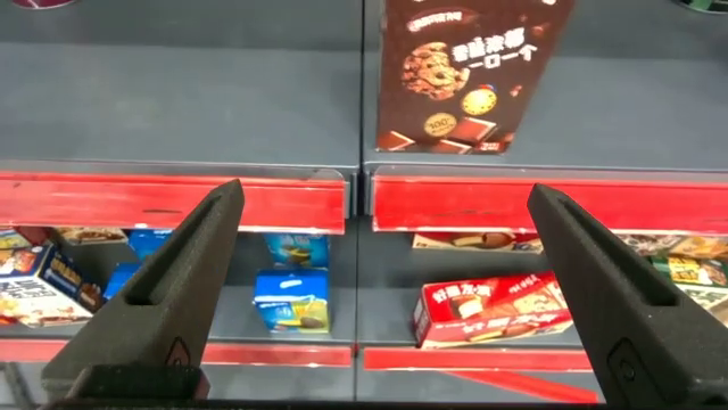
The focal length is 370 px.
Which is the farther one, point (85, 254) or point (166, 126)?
point (85, 254)

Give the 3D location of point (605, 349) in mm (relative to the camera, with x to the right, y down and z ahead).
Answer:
(56, 33, 85)

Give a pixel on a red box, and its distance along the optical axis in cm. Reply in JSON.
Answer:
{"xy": [489, 310], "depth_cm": 50.2}

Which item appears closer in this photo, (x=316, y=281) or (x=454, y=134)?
(x=454, y=134)

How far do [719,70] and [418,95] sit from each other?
29.5 cm

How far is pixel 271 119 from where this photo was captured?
278mm

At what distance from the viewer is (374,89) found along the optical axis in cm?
29.8

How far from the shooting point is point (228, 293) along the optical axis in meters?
0.632

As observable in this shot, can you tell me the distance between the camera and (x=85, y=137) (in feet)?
0.868

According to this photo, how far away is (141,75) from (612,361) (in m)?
0.358

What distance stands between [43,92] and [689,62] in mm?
542

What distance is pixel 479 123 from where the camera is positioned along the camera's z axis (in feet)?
0.765

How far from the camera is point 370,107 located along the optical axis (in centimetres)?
28.5

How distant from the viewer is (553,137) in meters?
0.266

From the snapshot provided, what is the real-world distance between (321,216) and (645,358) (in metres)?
0.207

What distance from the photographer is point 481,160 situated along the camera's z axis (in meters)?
0.253

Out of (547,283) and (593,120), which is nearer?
(593,120)

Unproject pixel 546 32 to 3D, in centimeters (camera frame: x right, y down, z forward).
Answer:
(9.2, -8.5, 18.4)
